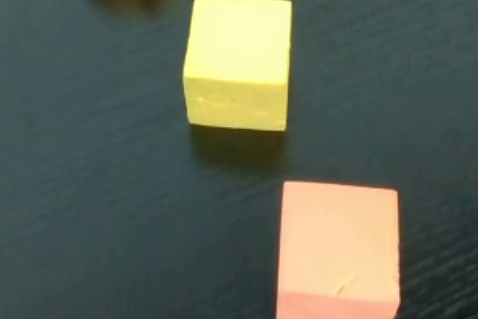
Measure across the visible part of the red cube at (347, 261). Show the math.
Real size ≈ 3.7 cm
Opposite edges: (279, 257), (398, 264)
Size in pixels = √((398 − 279)² + (264 − 257)²) = 119 px
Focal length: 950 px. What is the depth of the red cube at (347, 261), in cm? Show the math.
Distance = focal length × real size / size in pixels = 950 × 3.7 / 119 = 29.5 cm
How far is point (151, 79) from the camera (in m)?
0.38
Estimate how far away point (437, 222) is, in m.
0.34
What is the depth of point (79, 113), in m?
0.38
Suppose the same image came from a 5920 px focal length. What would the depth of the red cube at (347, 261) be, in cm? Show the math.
Distance = focal length × real size / size in pixels = 5920 × 3.7 / 119 = 184.1 cm
